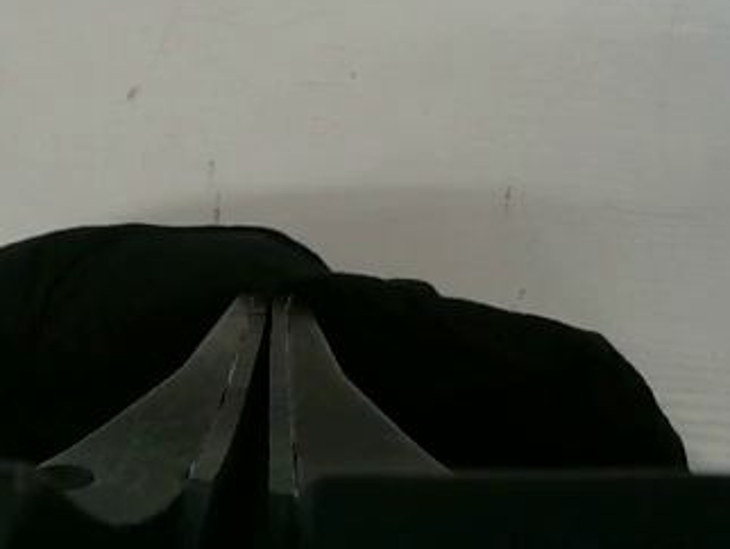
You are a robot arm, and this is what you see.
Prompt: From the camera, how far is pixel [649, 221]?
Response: Depth: 28.7 centimetres.

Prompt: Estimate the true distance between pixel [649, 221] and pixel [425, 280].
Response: Just about 7.4 centimetres.

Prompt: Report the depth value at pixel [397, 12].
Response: It's 32.8 centimetres away.

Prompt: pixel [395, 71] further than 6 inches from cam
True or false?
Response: True

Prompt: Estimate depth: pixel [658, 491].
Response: Depth: 3.4 centimetres.

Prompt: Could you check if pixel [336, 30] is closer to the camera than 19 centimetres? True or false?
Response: False

